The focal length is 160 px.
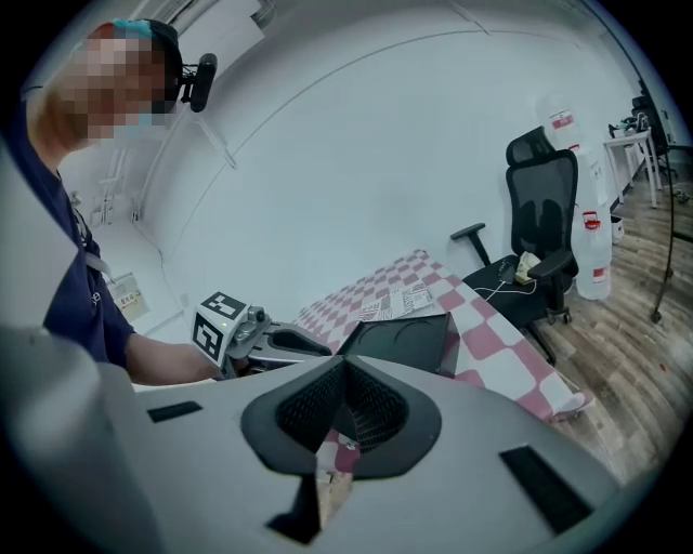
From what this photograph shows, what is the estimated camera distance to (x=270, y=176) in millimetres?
1006

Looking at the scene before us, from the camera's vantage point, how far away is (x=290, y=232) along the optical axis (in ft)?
3.618

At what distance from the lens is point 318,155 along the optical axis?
3.004 ft

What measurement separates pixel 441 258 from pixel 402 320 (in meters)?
0.822

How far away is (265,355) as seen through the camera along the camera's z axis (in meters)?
0.181

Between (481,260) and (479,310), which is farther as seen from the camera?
(481,260)

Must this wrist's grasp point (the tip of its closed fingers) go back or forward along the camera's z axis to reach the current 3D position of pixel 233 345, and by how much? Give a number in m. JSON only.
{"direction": "forward", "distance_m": 0.068}

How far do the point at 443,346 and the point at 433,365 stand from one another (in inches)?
1.29

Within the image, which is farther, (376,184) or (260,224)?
(260,224)

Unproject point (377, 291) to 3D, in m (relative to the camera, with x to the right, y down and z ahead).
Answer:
(0.152, 0.080, 0.778)

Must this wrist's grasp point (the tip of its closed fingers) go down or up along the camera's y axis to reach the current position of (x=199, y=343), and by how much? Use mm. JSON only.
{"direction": "down", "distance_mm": 38}

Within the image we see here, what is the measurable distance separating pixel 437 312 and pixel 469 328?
113mm

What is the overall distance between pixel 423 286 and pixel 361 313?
0.242 metres

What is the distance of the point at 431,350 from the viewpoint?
246 mm

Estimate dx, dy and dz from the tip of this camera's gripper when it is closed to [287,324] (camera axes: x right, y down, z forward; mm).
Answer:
(-91, 29, 152)

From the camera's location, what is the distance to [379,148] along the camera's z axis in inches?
33.40

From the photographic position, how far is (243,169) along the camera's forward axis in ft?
3.336

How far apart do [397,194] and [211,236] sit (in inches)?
63.15

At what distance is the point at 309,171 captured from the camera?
0.957m

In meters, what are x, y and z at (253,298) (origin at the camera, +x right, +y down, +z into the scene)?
(-0.826, 0.208, 1.348)

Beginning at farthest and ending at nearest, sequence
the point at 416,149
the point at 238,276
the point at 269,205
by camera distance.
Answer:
the point at 238,276
the point at 269,205
the point at 416,149

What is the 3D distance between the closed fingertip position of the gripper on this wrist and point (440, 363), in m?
0.189

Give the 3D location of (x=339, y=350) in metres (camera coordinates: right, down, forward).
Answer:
(-0.016, 0.184, 0.380)

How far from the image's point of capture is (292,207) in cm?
104.6

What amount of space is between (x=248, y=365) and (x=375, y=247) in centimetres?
96.0

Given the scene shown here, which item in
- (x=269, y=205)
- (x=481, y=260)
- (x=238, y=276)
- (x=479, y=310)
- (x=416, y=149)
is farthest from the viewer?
(x=238, y=276)
